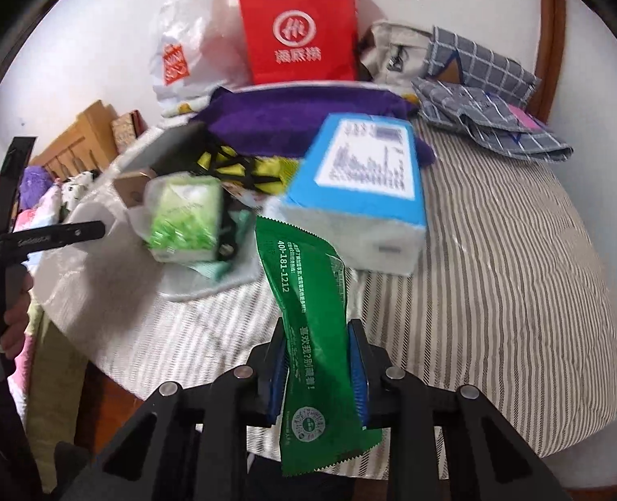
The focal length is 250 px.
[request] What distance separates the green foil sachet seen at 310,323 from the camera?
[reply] roughly 10cm
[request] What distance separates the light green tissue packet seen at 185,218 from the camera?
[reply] roughly 18cm
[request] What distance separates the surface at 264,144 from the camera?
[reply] roughly 28cm
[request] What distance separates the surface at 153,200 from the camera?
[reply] roughly 20cm
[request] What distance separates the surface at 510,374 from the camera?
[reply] roughly 12cm
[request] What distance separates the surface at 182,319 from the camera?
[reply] roughly 17cm
